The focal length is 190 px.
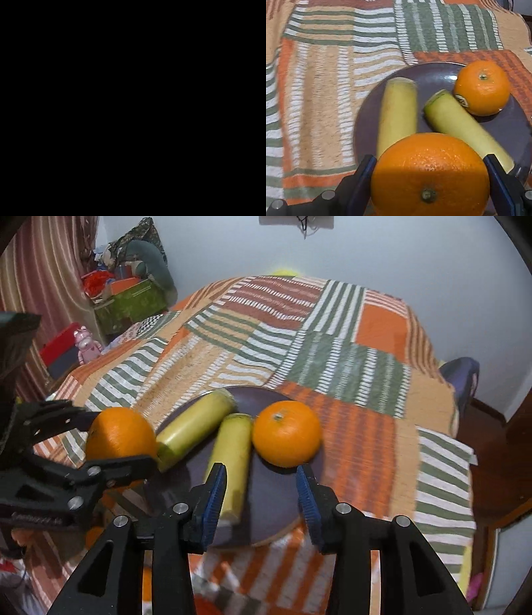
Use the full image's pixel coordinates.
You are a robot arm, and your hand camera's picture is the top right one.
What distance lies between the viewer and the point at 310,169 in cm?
16.7

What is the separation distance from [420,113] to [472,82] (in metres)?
0.066

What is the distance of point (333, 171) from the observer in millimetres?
175

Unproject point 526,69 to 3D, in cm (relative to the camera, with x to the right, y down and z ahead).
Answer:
(20.3, -6.4, 25.0)

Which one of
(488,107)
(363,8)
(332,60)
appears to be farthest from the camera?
(363,8)

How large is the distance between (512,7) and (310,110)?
4.744 feet

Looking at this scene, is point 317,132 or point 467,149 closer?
point 467,149

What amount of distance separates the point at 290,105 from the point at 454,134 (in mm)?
179

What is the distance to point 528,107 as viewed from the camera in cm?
21.0

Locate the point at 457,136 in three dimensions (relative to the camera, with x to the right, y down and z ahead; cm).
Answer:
(5.3, 2.6, 16.6)

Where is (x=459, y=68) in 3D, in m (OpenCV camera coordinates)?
(0.075, -0.050, 0.225)

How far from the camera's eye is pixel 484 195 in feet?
0.261

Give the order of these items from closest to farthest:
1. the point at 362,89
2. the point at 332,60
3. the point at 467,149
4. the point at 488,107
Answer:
the point at 467,149
the point at 488,107
the point at 362,89
the point at 332,60

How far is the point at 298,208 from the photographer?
7.0 centimetres

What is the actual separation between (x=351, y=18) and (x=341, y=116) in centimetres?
19.4

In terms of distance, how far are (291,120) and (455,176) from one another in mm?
177

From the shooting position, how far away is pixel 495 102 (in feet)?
0.575

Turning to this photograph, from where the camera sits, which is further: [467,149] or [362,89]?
[362,89]

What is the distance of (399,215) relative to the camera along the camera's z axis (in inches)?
3.01

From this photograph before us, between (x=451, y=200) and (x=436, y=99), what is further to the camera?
(x=436, y=99)

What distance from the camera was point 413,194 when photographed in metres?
0.076

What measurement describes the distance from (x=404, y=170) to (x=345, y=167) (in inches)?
4.58

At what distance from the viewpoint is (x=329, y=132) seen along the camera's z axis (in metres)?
0.199
